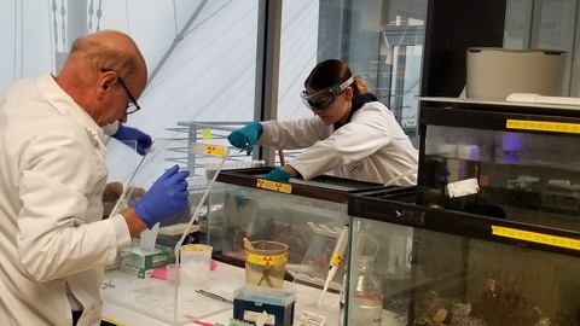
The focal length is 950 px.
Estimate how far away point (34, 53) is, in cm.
359.5
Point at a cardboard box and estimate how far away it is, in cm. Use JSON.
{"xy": [145, 260], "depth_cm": 298.7}
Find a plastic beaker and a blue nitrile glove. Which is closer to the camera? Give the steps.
Plastic beaker: pixel (266, 263), depth ≈ 276.1 cm
Blue nitrile glove: pixel (164, 197), depth ≈ 250.0 cm
Comparison: 250.0 < 276.1
Closer: blue nitrile glove
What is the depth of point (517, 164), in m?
2.33
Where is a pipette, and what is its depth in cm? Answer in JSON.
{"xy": [335, 261], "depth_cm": 268.7}
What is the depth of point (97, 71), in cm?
241.2
